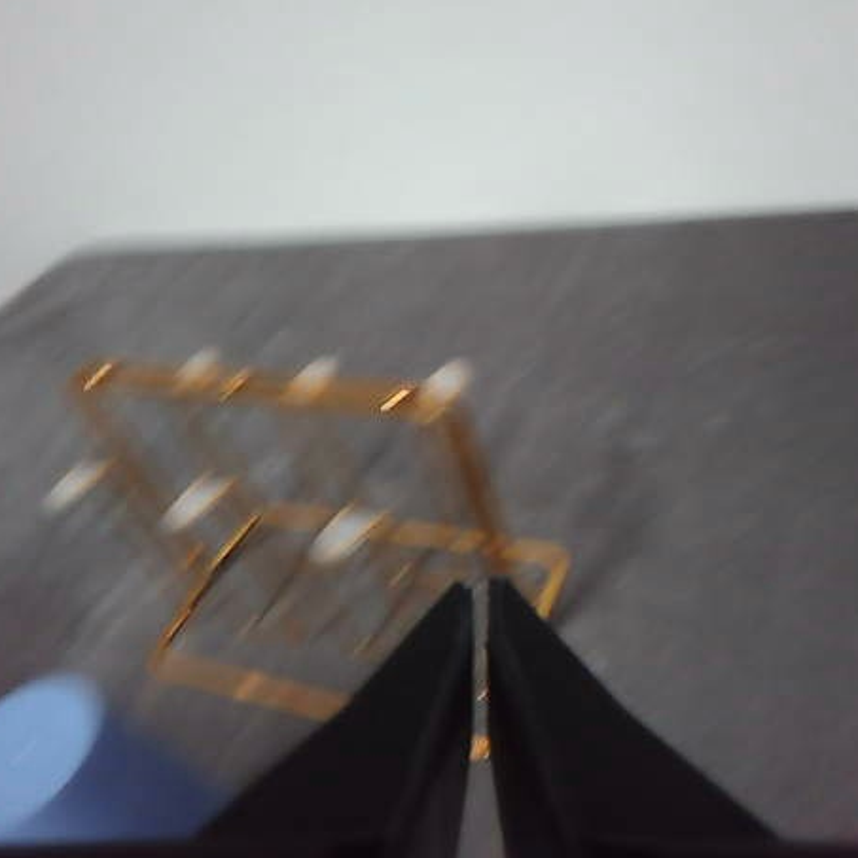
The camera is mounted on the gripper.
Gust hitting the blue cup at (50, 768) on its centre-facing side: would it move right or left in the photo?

Left

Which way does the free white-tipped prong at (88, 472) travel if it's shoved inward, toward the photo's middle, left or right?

Right

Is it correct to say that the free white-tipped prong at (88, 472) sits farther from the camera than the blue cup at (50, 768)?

Yes

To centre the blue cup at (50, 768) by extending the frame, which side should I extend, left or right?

Left

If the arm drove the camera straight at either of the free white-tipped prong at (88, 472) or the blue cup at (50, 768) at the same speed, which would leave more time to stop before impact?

The free white-tipped prong

